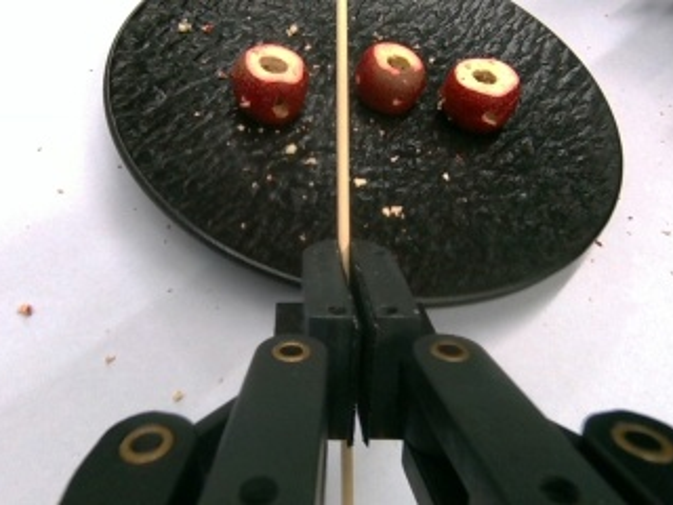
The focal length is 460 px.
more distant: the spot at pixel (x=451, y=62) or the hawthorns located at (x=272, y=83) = The spot at pixel (x=451, y=62)
